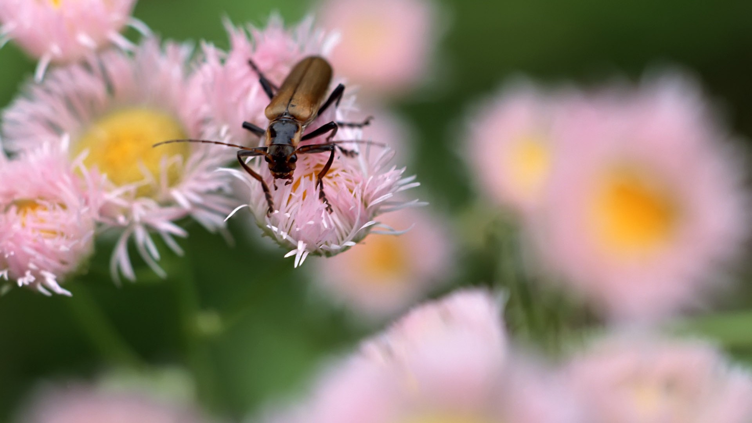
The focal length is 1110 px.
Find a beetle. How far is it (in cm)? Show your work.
Position in the image: (292, 123)
Edges: (267, 214), (329, 63)
Size in pixels = √((329 − 267)² + (214 − 63)²) = 163 px
Physical size ≈ 1.2 cm
Depth = focal length × physical size / size in pixels = 1110 × 1.2 / 163 = 8.2 cm
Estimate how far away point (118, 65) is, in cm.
8.6
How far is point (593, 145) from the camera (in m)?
0.117
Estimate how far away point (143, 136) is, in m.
0.087
